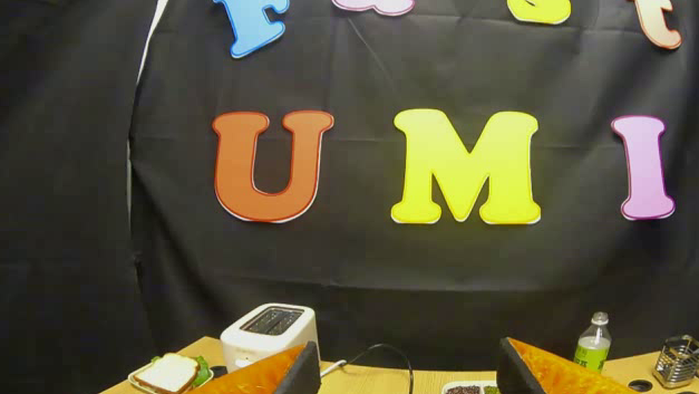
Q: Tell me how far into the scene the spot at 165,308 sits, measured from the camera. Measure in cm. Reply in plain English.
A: In this image, the depth of the spot at 165,308 is roughly 84.3 cm.
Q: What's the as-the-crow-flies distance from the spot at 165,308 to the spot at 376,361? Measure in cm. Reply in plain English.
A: distance from the spot at 165,308 to the spot at 376,361 is roughly 58.2 cm
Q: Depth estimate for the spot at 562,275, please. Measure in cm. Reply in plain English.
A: From the viewpoint of this photo, the spot at 562,275 is 67.2 cm away.
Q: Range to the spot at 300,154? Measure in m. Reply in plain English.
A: From the lens, the spot at 300,154 is about 0.819 m away.
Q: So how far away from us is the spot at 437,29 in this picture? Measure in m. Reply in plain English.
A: Along the camera's viewing axis, the spot at 437,29 is 0.777 m out.
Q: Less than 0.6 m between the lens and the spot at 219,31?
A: No
